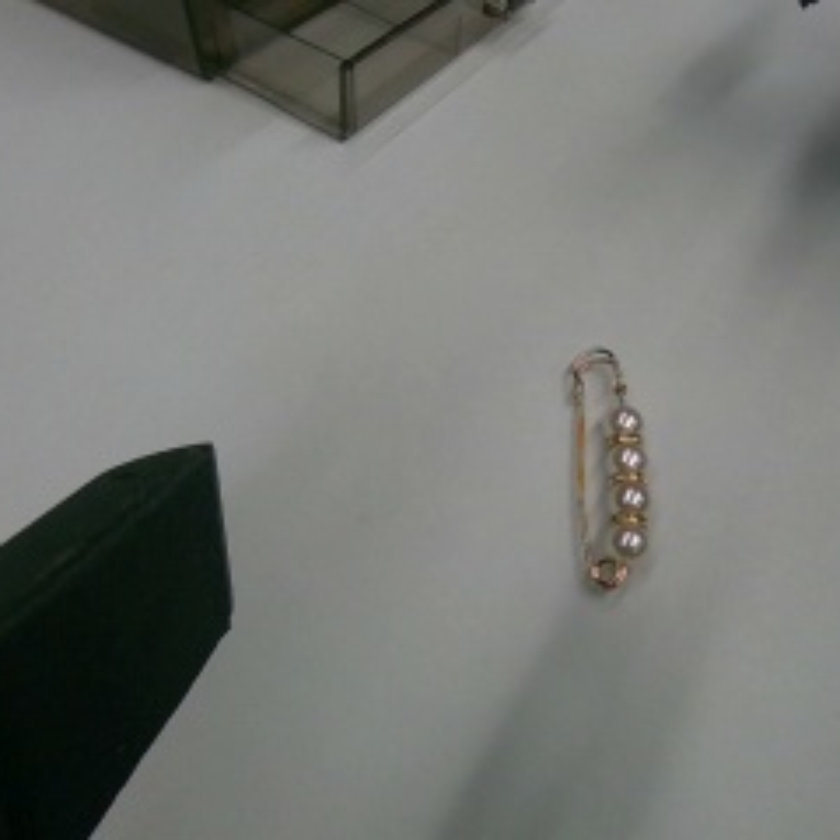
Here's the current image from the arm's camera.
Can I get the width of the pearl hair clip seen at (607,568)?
2.0 cm

